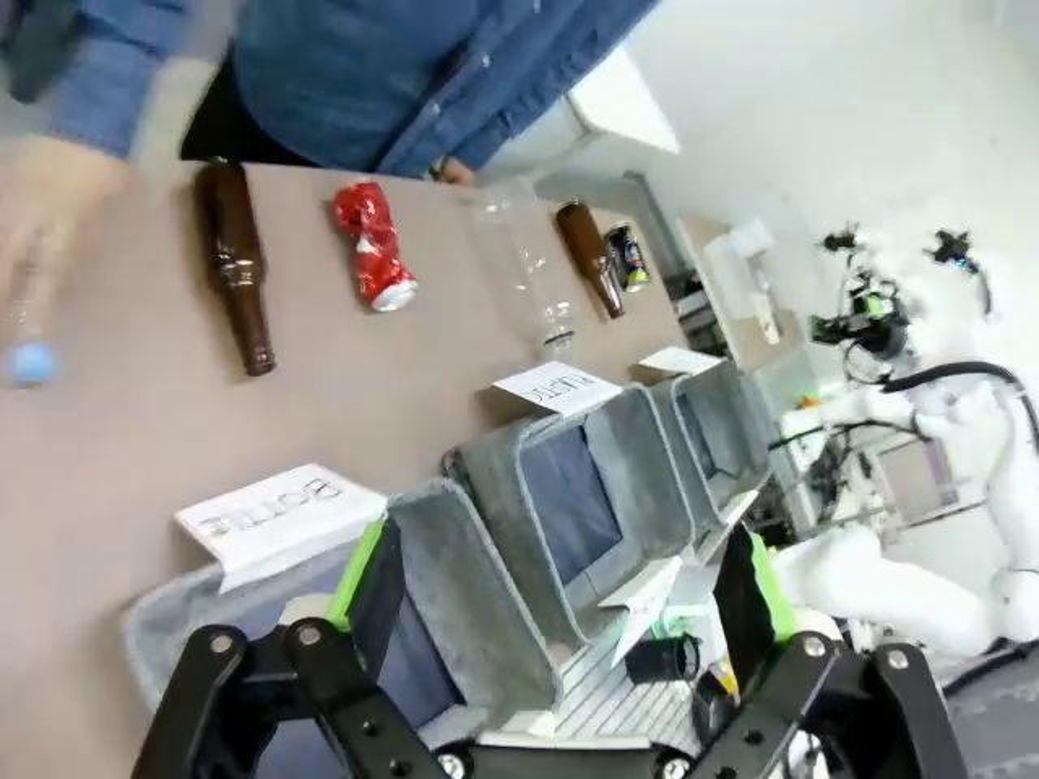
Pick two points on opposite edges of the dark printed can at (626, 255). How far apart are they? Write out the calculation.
Physical size ≈ 11.4 cm
Opposite edges: (615, 227), (640, 287)
Apparent size = sqrt((640 - 615)^2 + (287 - 227)^2) = 65 px
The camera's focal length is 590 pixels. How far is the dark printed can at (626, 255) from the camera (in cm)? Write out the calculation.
Distance from the camera = focal length * physical size / apparent size = 590 * 11.4 / 65 = 103.5 cm
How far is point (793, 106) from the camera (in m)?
2.840
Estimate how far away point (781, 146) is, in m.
2.975
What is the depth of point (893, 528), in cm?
247.7
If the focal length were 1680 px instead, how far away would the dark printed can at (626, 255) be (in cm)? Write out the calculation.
Distance from the camera = focal length * physical size / apparent size = 1680 * 11.4 / 65 = 294.6 cm
